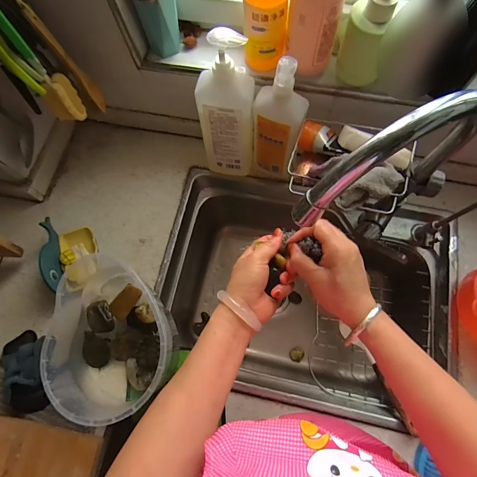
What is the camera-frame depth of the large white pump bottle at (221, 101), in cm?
55.7
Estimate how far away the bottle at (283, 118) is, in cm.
55.1
